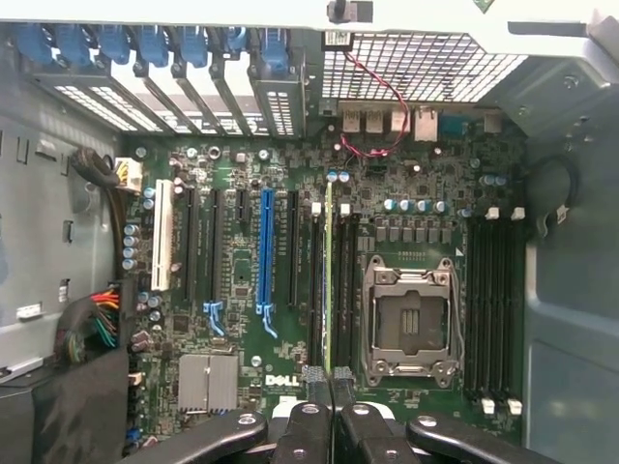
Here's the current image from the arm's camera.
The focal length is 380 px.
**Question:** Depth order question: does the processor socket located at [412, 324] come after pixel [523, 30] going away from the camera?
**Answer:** yes

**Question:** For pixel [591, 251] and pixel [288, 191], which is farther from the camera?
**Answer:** pixel [288, 191]

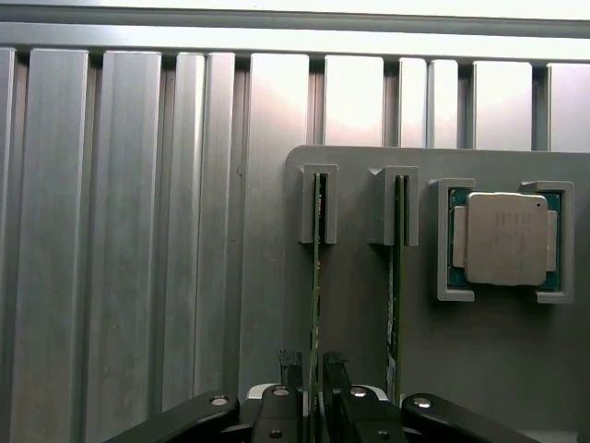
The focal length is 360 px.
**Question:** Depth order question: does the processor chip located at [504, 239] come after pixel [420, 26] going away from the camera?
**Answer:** no

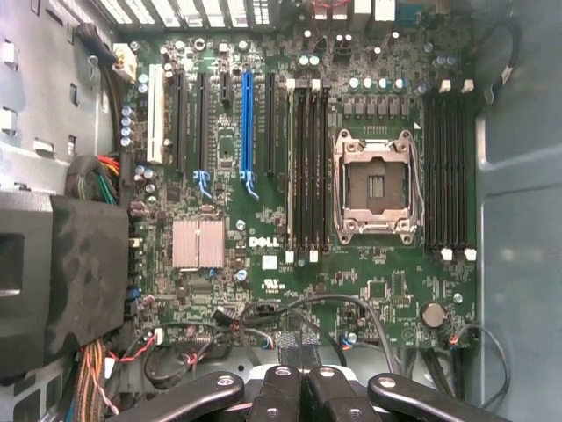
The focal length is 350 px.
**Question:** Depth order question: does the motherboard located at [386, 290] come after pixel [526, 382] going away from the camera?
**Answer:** yes

